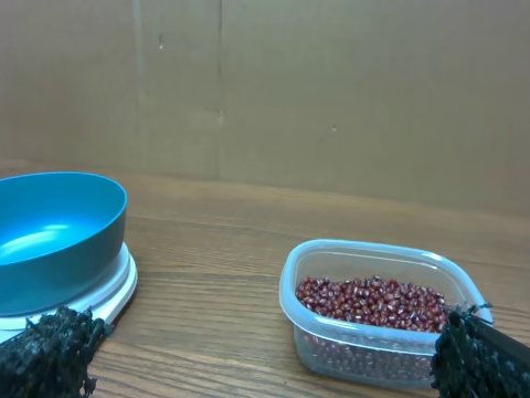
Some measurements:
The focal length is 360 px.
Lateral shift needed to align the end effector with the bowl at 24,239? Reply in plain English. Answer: To line the gripper up with the bowl at 24,239, it needs to move 25.5 centimeters to the left.
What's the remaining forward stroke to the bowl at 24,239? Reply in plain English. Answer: The fingertips would draw even with the bowl at 24,239 after a forward move of 24.3 centimeters.
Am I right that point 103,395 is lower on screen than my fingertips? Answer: Yes.
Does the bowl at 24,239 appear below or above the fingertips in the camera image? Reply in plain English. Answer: The bowl at 24,239 appears above the fingertips in the camera image.
